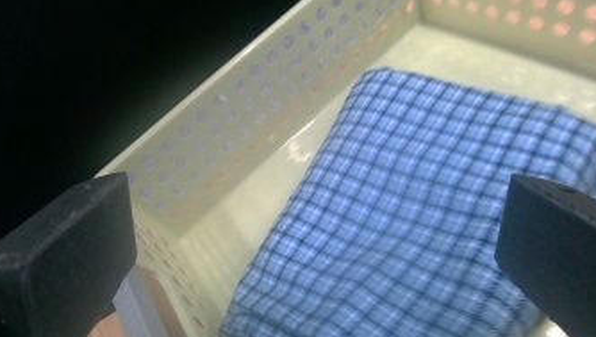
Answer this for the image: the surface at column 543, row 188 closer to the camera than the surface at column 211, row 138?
Yes.
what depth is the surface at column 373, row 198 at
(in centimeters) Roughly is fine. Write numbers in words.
Twenty centimetres.
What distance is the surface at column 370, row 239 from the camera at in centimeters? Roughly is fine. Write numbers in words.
Nineteen centimetres.
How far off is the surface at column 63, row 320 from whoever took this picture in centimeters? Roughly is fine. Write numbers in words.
Six centimetres.
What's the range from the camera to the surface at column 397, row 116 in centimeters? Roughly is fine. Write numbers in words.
Twenty-two centimetres.
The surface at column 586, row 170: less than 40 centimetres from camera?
Yes.
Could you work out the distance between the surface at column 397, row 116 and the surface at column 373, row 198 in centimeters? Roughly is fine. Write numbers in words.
Five centimetres.
